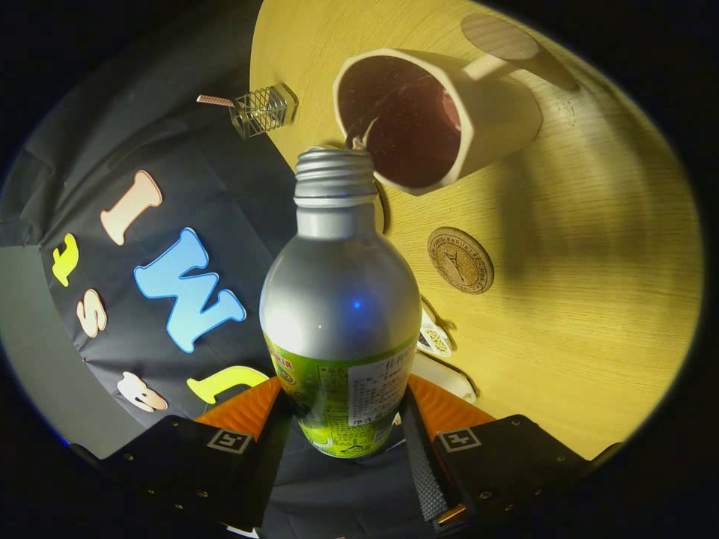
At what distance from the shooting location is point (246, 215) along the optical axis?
0.597 m

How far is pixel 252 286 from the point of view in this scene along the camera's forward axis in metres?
0.614

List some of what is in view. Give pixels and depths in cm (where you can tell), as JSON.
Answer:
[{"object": "cup", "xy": [430, 116]}, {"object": "wooden table", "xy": [595, 299]}, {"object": "round coaster", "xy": [460, 260], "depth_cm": 26.4}, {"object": "small wire holder", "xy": [264, 111]}, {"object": "bottle", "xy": [340, 314], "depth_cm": 7.4}]

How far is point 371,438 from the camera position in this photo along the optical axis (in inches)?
4.38

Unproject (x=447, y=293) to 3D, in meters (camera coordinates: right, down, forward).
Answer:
(0.125, 0.038, 0.330)

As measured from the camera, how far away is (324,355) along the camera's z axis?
0.076m

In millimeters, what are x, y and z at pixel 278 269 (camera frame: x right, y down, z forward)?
(-29, 0, 85)

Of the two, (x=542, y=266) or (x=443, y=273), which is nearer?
(x=542, y=266)

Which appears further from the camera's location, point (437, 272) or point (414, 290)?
point (437, 272)

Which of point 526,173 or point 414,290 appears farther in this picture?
point 526,173

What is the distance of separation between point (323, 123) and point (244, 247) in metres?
0.430

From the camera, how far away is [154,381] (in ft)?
1.766

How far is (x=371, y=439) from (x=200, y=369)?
72.3 cm

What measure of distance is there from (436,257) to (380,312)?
239 mm

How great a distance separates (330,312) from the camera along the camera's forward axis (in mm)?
74

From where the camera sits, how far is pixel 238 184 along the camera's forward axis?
584 mm

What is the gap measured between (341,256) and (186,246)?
2.232 ft

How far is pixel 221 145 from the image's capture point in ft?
1.817
